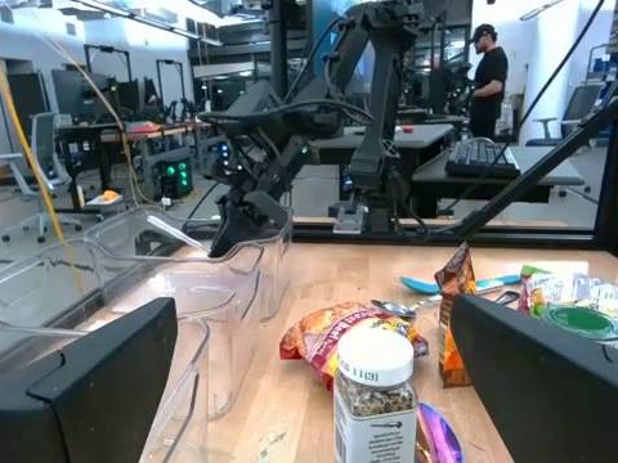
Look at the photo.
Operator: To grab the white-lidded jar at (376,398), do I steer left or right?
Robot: Right.
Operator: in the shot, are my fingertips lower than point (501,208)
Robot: Yes.
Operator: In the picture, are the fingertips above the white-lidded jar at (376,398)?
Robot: Yes.
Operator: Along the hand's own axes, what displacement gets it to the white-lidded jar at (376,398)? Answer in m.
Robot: Right by 0.049 m; down by 0.114 m; forward by 0.097 m.
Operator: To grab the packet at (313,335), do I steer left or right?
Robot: Right.
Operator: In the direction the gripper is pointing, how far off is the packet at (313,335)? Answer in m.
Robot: 0.255 m.
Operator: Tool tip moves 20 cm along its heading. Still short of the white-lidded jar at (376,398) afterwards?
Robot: No.
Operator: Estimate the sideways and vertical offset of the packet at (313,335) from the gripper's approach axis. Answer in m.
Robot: Right by 0.029 m; down by 0.176 m.
